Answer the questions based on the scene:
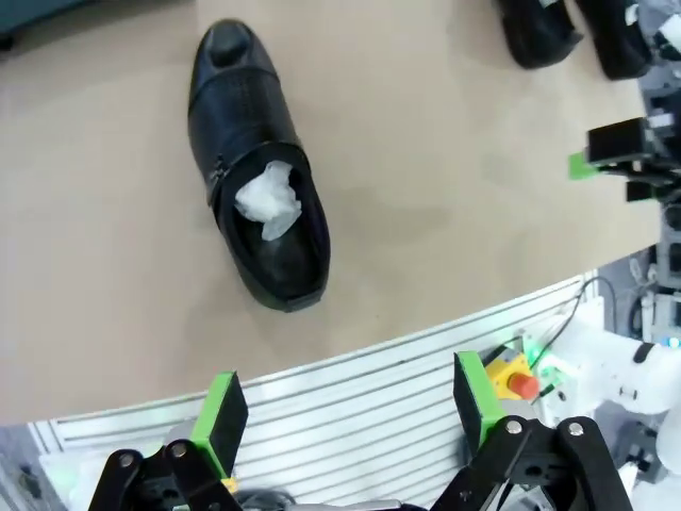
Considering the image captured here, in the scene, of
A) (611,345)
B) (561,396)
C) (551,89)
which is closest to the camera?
(551,89)

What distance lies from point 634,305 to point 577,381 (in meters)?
1.833

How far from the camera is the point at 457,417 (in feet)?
1.984

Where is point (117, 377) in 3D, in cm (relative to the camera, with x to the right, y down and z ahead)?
(-22.1, 11.4, 32.4)

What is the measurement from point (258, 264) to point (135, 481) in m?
0.216

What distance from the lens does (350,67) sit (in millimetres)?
368

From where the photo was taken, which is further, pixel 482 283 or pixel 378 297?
pixel 482 283

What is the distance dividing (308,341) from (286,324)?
0.092ft

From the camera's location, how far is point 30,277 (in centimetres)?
29.1

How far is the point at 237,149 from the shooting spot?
0.876 ft

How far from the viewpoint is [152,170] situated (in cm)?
32.2

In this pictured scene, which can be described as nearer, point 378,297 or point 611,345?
point 378,297

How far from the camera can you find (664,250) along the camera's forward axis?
5.708 ft

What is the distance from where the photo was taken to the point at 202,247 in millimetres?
341

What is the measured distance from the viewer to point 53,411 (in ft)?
0.996

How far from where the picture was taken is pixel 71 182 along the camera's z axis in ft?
0.978

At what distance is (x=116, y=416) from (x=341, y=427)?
0.326 meters

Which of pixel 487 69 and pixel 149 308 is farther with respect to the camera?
pixel 487 69

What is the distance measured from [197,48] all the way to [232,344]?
29.4cm

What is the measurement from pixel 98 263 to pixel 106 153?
10.4 cm

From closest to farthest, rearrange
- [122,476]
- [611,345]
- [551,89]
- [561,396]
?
[122,476] → [551,89] → [611,345] → [561,396]

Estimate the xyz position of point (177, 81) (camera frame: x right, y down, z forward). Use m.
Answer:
(-0.159, -0.173, 0.320)

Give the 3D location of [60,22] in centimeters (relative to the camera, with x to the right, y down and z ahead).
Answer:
(-30.1, -25.4, 27.1)
